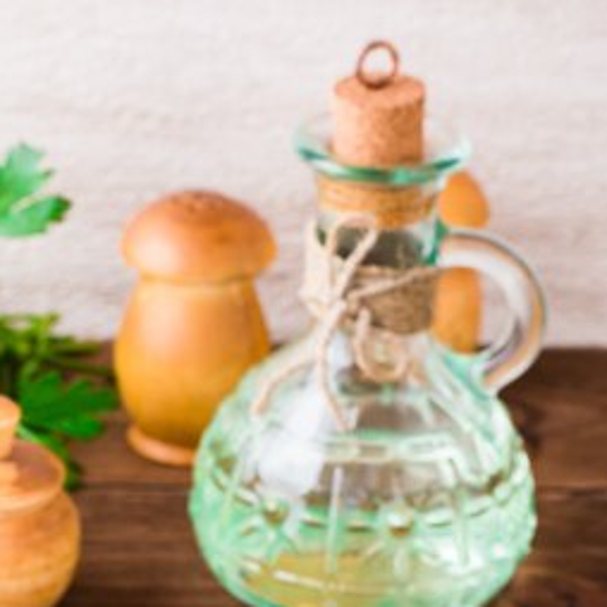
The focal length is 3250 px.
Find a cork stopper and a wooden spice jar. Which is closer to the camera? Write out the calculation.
Cork stopper: at (378, 113), depth ≈ 109.5 cm
Wooden spice jar: at (189, 316), depth ≈ 126.5 cm
Comparison: 109.5 < 126.5
Answer: cork stopper
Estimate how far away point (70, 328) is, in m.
1.413
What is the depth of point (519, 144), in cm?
135.6
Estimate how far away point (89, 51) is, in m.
1.329
